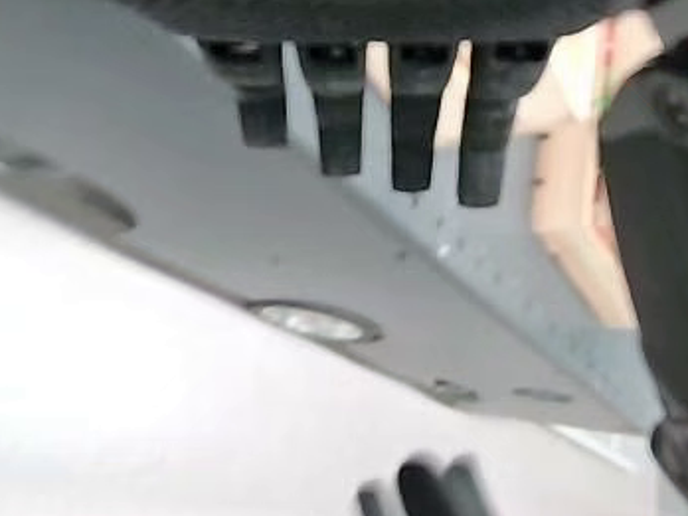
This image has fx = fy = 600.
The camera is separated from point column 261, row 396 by 94.6 cm.
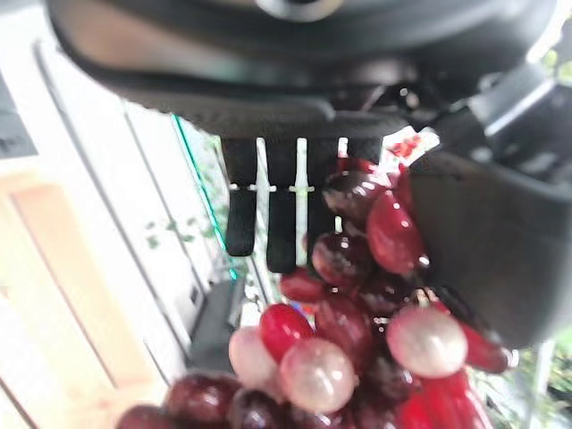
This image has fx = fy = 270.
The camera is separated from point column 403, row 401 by 8.2 cm.
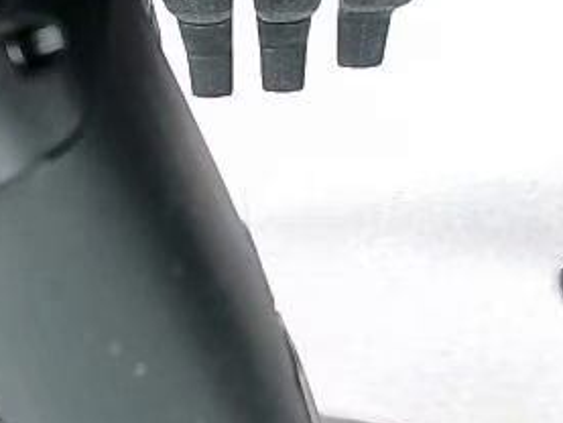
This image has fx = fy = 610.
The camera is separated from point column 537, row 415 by 68.0 cm.
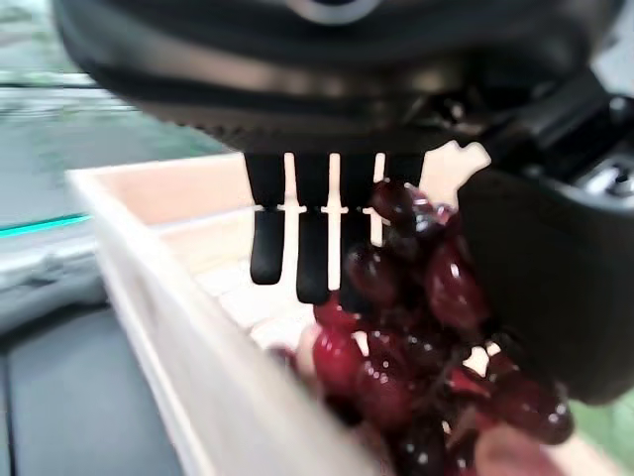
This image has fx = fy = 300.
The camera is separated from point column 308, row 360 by 12.2 cm.
